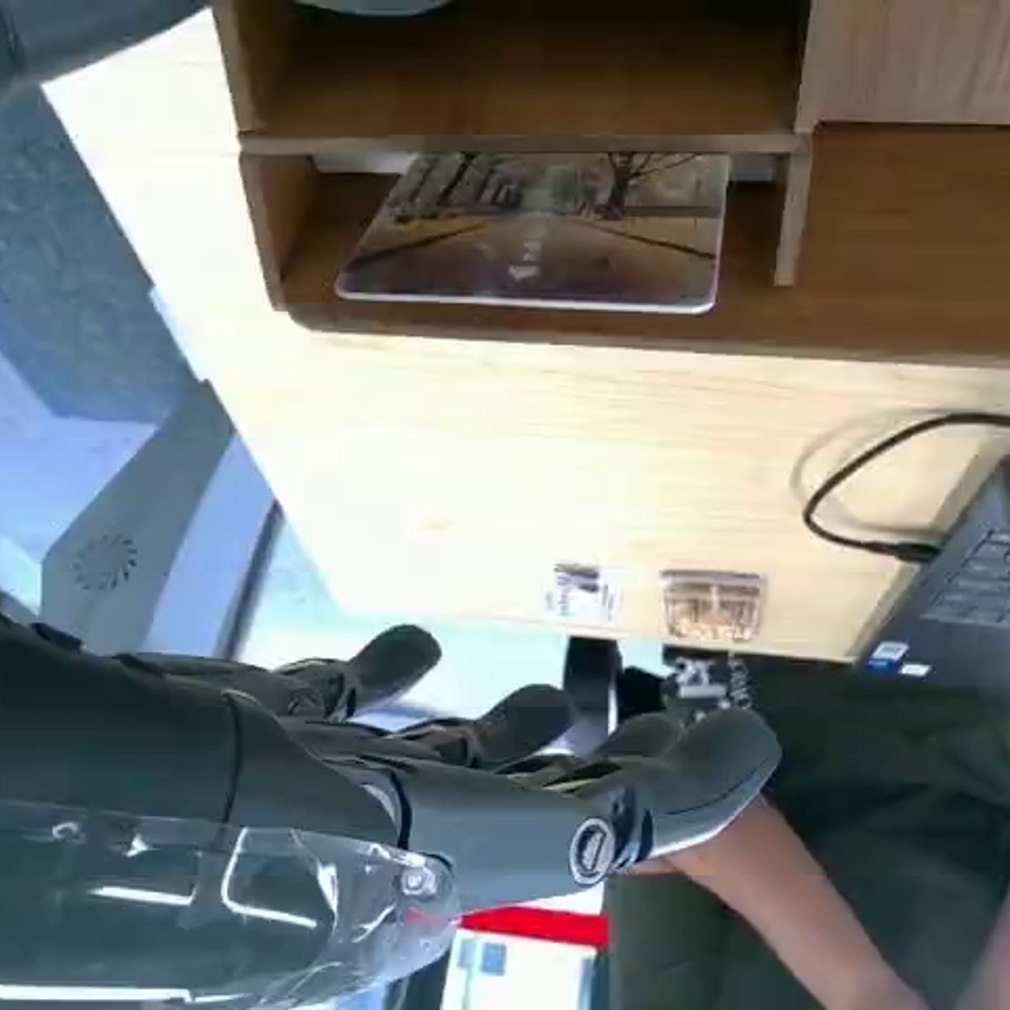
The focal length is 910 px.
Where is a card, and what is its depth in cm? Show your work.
Pixel: (539, 226)
Edge pixels: (371, 222), (722, 234)
Size in pixels = sqrt((722 - 371)^2 + (234 - 222)^2) = 351 px
Physical size: about 5.5 cm
Distance = focal length * physical size / size in pixels = 910 * 5.5 / 351 = 14.3 cm
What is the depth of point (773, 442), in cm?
42.2
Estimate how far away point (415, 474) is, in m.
0.492
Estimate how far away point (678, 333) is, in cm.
16.2
